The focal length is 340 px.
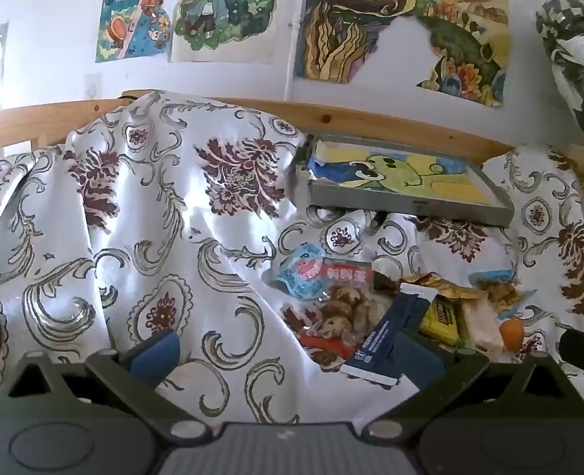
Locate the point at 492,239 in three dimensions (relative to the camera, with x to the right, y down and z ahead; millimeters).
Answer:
(317, 1, 462)

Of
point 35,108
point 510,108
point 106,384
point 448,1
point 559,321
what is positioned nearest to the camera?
point 106,384

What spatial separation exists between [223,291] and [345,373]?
0.424 feet

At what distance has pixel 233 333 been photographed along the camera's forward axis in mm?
263

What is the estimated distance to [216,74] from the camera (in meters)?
0.73

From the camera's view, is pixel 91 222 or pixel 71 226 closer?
pixel 71 226

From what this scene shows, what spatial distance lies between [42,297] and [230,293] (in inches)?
6.39

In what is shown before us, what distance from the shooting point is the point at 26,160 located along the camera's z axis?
29.5 centimetres

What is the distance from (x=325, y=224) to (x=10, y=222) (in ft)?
1.34

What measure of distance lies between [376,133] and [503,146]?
0.32 m

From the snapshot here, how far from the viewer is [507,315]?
0.35 meters

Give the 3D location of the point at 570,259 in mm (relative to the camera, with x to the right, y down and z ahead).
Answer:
(405, 26, 361)

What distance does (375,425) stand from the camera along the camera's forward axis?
5.8cm

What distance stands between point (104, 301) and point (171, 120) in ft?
1.10

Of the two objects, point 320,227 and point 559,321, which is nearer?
point 559,321

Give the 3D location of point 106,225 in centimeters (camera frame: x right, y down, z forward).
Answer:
(-19.8, -1.4, 31.9)

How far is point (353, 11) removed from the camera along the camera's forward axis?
25.55 inches

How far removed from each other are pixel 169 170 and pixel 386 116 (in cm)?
48.7

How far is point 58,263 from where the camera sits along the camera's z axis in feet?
0.71

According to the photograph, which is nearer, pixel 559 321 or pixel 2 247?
pixel 2 247

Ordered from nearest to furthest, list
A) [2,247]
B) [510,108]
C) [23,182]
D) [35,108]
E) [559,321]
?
[2,247]
[23,182]
[559,321]
[35,108]
[510,108]

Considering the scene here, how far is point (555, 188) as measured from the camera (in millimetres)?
457

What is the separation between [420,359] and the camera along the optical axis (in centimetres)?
11.0
